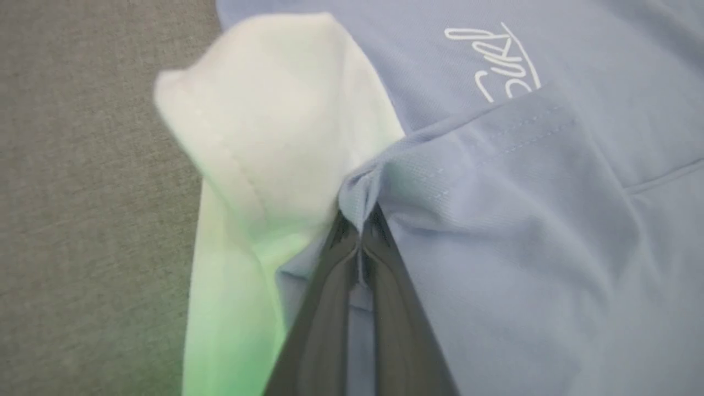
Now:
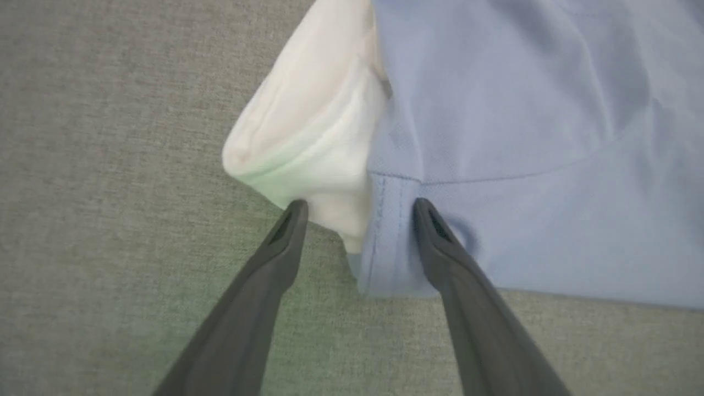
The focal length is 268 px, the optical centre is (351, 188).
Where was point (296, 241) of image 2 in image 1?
moved
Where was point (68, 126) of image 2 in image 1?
out of view
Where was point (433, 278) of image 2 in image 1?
moved
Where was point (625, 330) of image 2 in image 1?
out of view
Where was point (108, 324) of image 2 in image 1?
out of view
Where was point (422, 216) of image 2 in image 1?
moved
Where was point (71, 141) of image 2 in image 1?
out of view
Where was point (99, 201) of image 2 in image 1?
out of view
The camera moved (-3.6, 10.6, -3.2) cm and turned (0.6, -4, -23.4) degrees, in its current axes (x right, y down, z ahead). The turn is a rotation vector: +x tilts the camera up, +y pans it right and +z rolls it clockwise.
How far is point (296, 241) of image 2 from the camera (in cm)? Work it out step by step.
Same point in image 1: it moved, so can't triangulate
Depth by eye ≈ 8.6 cm
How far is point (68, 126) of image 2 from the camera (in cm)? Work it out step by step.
Same point in image 1: out of view, so can't triangulate
Depth by eye ≈ 10.0 cm
